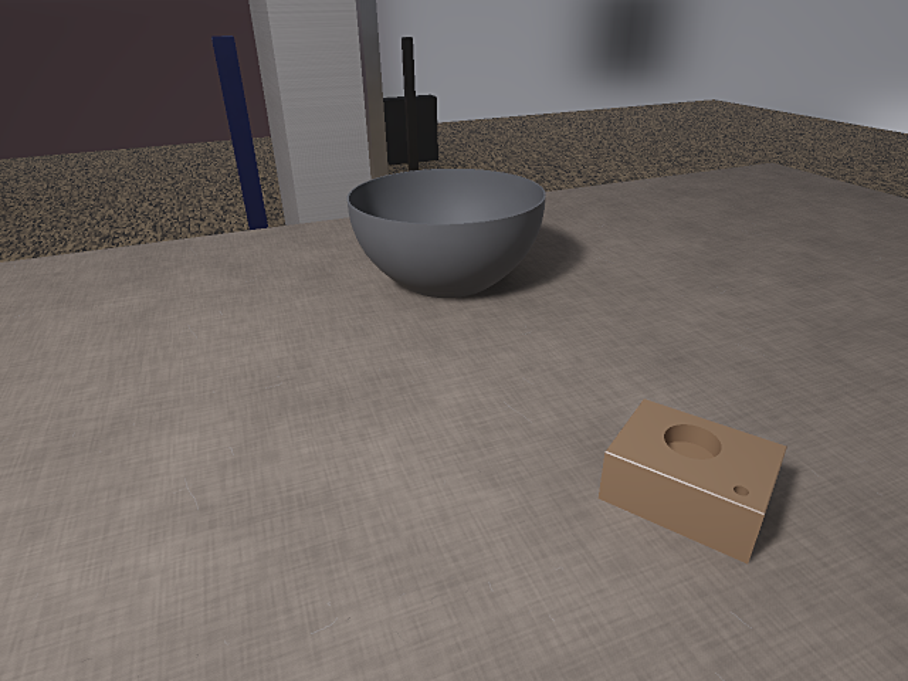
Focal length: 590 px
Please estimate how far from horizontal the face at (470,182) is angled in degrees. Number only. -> 85
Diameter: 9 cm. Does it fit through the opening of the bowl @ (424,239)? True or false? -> True
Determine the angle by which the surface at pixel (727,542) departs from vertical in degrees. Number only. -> 0
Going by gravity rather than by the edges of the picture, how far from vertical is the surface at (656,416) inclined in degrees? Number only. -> 90
